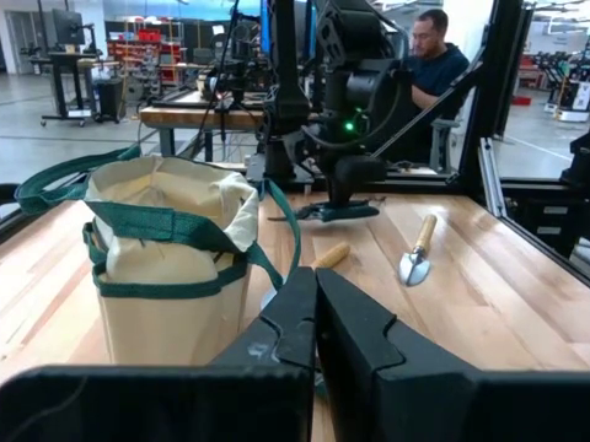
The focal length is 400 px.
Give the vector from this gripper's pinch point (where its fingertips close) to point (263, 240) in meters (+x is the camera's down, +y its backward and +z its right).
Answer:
(0.007, -0.458, -0.051)

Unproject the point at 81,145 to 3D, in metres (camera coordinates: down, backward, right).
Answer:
(-0.633, -3.255, -1.789)

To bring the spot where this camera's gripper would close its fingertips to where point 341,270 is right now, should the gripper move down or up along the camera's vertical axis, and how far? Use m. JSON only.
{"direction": "down", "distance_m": 0.042}

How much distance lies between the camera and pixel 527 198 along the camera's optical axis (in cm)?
77.0

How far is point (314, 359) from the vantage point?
65 millimetres

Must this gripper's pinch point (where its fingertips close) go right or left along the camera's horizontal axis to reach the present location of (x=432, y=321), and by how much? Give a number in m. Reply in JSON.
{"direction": "right", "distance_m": 0.137}

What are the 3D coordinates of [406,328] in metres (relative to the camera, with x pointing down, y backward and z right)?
(0.019, -0.071, 0.020)

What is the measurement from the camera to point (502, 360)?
1.219 feet

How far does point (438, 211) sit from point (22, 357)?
0.63 m

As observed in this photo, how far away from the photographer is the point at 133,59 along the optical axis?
3.90 m

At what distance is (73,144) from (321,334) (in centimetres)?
377.8

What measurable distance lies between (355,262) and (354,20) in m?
0.31

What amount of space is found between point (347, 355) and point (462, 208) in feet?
2.37

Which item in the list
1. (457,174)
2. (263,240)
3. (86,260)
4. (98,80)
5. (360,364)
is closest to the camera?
(360,364)

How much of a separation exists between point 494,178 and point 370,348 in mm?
730

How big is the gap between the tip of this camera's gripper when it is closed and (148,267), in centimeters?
15.4

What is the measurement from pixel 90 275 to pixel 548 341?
49.9 centimetres

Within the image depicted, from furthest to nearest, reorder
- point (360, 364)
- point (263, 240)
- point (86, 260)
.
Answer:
point (263, 240), point (86, 260), point (360, 364)

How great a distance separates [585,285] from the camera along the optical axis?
50.2 cm

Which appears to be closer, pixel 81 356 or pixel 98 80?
pixel 81 356

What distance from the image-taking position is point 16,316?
38.3cm

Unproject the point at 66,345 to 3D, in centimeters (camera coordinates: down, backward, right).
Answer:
(11.3, -35.0, -20.8)

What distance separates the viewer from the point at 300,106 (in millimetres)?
678

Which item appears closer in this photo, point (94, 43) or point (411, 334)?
point (411, 334)

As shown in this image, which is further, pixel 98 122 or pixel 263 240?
pixel 98 122

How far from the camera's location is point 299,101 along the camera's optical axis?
2.225 feet

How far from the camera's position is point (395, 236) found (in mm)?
602
